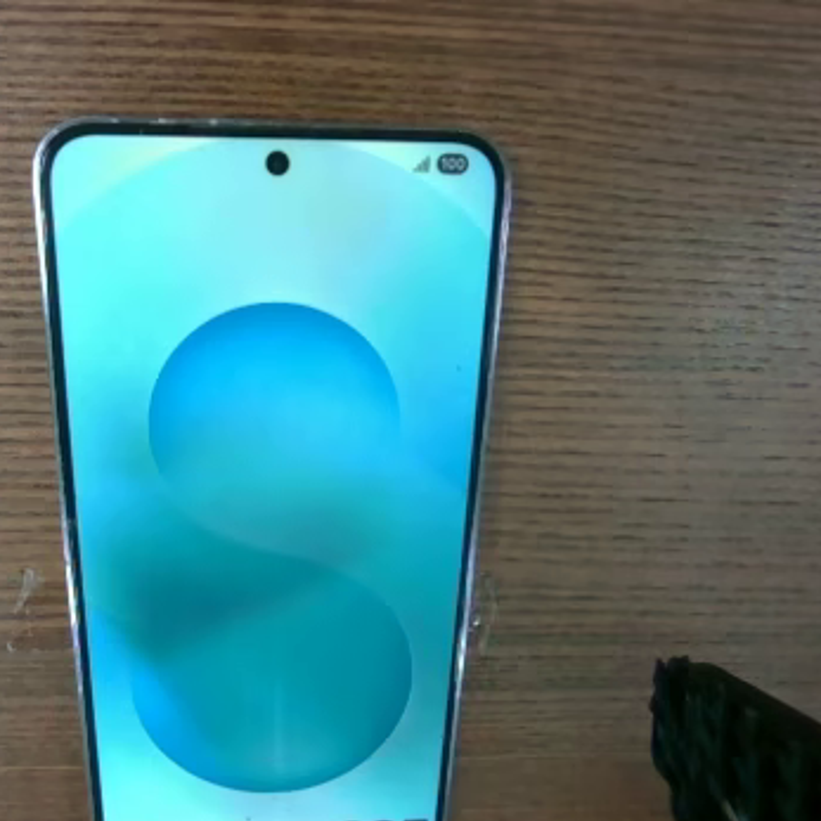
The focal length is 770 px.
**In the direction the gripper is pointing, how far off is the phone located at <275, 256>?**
4.6 cm ahead.

